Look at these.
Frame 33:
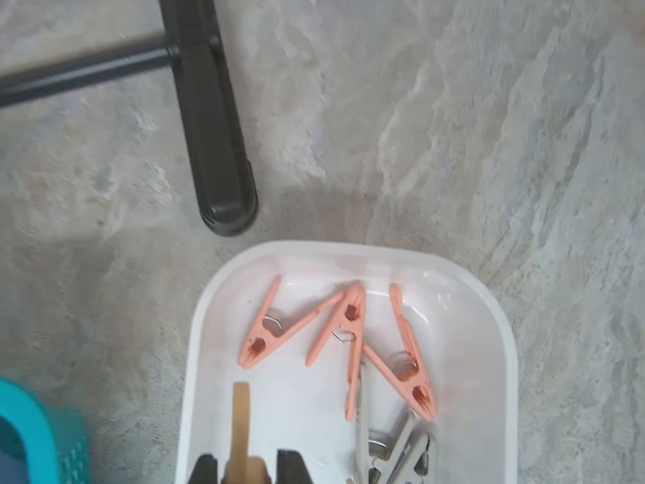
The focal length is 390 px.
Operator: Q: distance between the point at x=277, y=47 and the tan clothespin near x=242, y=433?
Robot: 0.261 m
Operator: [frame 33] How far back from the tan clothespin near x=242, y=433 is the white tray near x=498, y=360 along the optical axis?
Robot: 0.135 m
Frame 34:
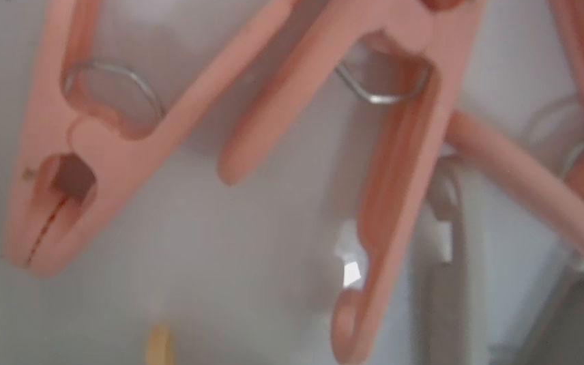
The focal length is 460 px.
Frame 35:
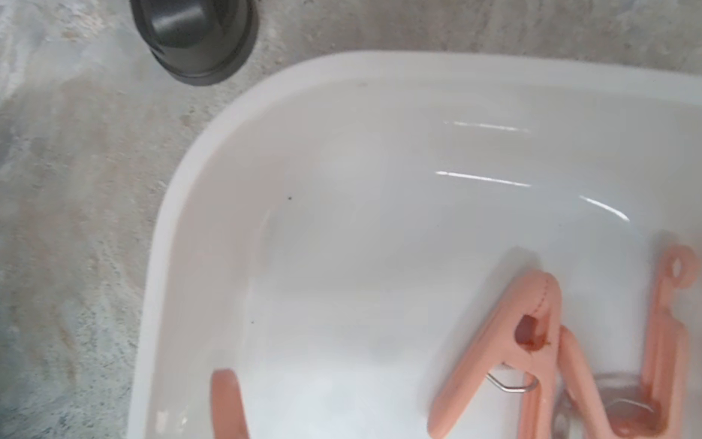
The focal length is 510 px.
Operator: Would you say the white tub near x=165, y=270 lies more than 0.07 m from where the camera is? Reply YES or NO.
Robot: YES
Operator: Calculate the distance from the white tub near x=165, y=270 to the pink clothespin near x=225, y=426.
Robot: 0.042 m
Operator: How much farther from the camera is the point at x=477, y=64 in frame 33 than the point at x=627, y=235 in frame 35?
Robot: 0.123 m
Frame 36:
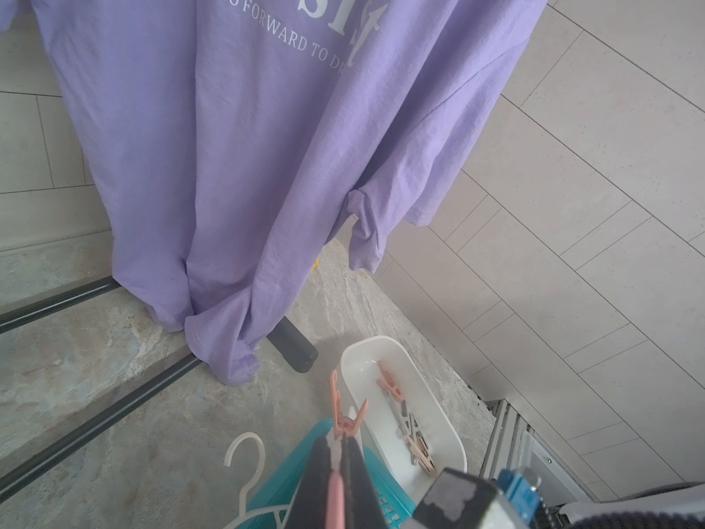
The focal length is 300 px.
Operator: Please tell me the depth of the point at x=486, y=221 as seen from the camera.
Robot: 0.655 m
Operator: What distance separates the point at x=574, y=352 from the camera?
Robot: 0.631 m
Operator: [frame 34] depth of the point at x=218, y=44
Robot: 0.076 m
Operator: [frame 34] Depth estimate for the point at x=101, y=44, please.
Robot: 0.072 m
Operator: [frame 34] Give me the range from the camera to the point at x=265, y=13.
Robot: 0.068 m
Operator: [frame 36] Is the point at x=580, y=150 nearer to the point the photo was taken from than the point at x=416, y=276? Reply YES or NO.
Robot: YES
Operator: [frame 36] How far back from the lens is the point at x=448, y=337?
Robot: 0.766 m
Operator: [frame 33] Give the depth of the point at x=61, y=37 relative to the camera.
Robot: 0.265 m
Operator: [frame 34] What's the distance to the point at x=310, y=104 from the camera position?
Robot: 0.083 m
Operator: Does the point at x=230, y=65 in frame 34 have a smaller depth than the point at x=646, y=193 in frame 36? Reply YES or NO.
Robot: YES
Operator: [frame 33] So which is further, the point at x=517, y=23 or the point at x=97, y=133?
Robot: the point at x=517, y=23
